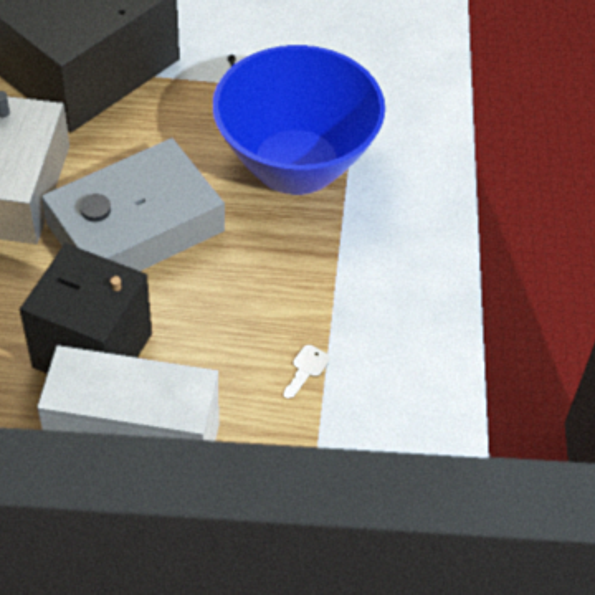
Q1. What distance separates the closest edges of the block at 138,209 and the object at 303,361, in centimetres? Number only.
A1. 12.6

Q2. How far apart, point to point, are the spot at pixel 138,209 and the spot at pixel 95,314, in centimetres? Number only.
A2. 13.5

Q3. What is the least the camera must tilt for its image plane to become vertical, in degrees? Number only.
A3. 54

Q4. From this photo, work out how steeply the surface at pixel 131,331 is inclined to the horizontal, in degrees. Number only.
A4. 90

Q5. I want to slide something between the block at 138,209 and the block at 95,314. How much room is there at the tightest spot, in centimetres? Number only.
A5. 1.5

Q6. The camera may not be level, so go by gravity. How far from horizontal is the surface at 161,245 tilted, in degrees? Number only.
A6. 90

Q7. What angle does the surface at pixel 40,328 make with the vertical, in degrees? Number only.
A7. 0

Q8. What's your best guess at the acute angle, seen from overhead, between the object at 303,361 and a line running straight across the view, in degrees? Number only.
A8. 59

